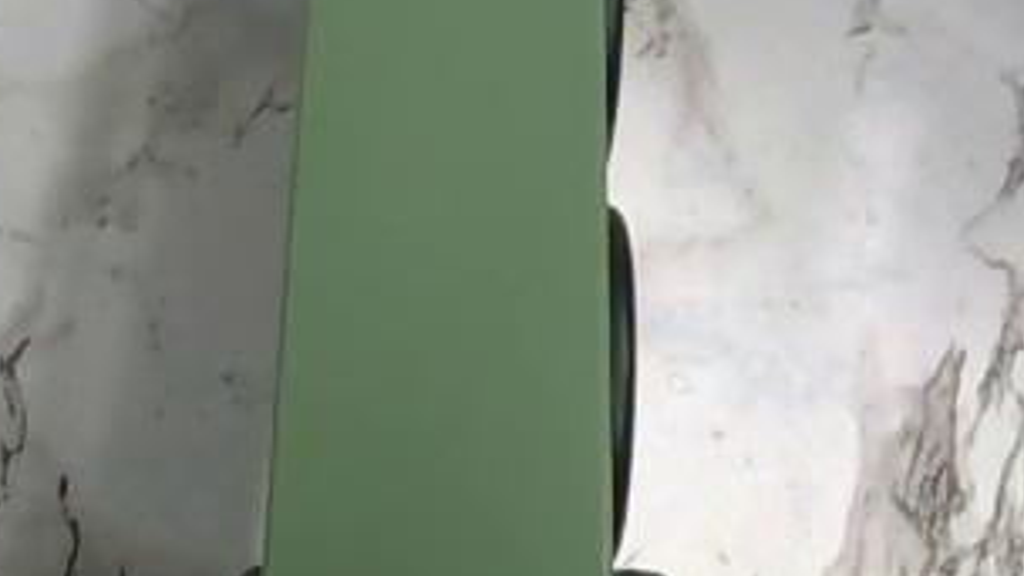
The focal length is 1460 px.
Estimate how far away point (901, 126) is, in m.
0.284
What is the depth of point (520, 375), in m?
0.122
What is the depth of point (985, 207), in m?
0.297
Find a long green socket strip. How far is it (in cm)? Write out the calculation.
Location: (439, 486)
Edge pixels: (290, 242), (603, 248)
Size in pixels = √((603 - 290)² + (248 - 242)²) = 313 px
Real size ≈ 2.7 cm
Depth = focal length · real size / size in pixels = 1460 · 2.7 / 313 = 12.6 cm
